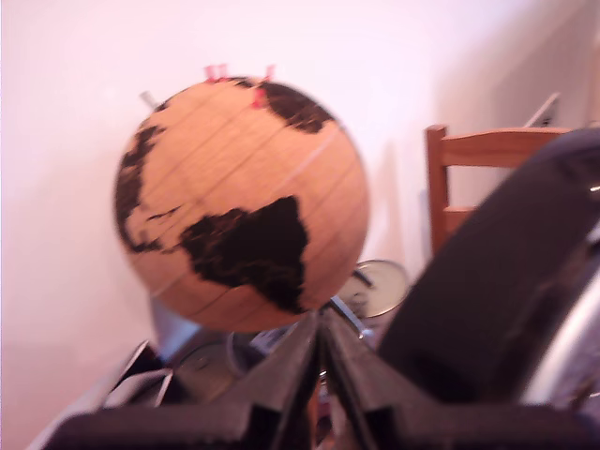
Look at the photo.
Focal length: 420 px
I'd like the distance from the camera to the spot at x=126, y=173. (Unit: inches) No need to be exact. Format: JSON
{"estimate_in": 16}
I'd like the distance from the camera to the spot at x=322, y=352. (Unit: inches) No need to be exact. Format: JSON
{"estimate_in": 5}
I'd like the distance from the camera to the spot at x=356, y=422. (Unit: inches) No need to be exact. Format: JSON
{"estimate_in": 3}
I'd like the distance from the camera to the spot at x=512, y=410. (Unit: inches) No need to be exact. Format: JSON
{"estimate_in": 2}
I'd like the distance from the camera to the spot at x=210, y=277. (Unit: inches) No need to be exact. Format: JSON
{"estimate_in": 15}
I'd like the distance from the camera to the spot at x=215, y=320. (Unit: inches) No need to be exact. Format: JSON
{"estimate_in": 16}
